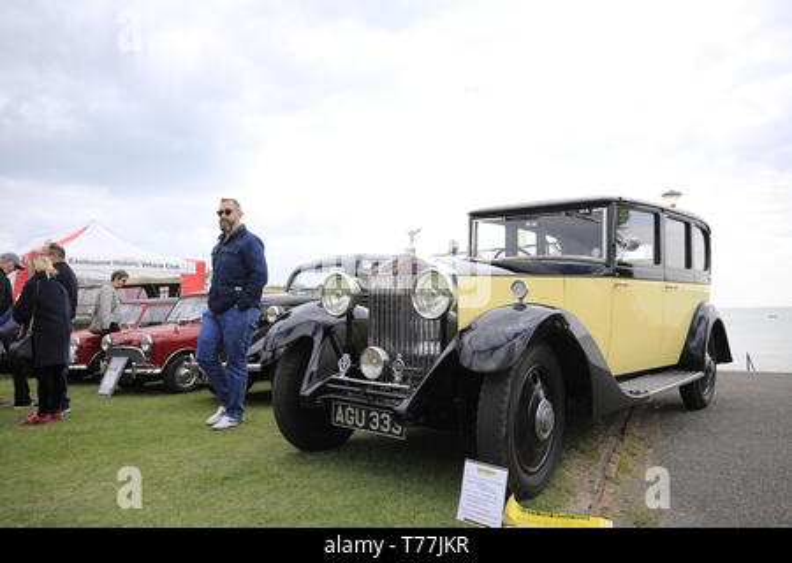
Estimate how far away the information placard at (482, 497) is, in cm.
231.0
